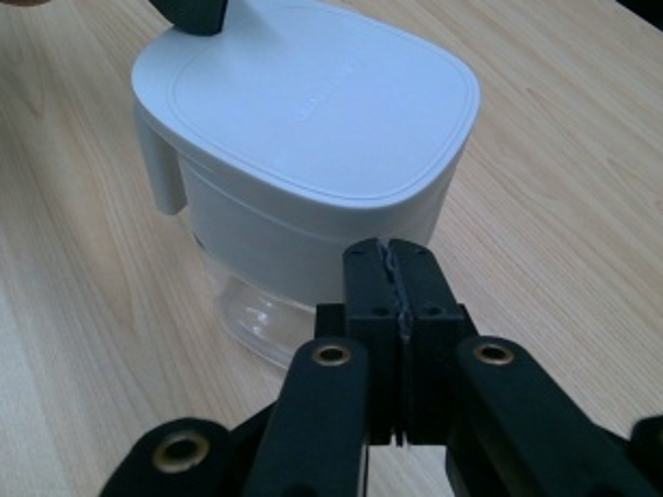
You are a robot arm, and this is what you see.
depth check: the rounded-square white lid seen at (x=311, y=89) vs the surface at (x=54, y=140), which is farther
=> The surface at (x=54, y=140)
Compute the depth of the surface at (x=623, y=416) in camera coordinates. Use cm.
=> 20.4 cm
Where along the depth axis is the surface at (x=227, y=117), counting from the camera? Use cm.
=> 9.9 cm
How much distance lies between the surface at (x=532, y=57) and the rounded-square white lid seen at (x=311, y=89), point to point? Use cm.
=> 30.7 cm
